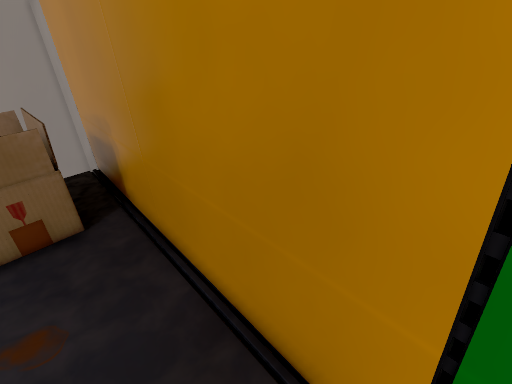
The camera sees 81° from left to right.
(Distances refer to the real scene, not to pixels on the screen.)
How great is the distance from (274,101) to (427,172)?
10.2cm

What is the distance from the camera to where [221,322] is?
37.2 centimetres

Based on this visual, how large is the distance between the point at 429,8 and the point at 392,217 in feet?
0.309

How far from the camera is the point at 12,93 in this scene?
3.627ft

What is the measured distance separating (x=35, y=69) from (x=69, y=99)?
0.168 metres

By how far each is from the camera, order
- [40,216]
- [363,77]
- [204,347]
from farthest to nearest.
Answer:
[40,216], [204,347], [363,77]

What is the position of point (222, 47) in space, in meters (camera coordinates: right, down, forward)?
(-0.024, -0.105, 0.217)

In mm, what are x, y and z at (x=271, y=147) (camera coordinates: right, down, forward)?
(11, -32, 215)

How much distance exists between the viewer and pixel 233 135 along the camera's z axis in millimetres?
247

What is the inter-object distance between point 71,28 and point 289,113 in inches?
21.58

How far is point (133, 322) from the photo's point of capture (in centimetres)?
38.1

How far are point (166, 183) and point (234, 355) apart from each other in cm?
24.0

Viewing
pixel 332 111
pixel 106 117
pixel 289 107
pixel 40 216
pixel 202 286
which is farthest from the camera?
pixel 106 117

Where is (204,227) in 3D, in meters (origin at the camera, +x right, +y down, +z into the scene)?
(-0.064, 0.044, 0.373)

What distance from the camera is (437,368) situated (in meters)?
0.173

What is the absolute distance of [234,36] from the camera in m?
0.203

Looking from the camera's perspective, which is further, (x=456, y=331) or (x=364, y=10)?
(x=456, y=331)

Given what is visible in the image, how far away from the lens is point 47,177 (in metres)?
0.506

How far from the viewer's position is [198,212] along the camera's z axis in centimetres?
37.0

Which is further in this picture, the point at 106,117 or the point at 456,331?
the point at 106,117

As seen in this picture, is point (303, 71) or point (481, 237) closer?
point (481, 237)

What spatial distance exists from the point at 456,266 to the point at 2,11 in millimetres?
1456

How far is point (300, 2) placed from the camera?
0.154 metres
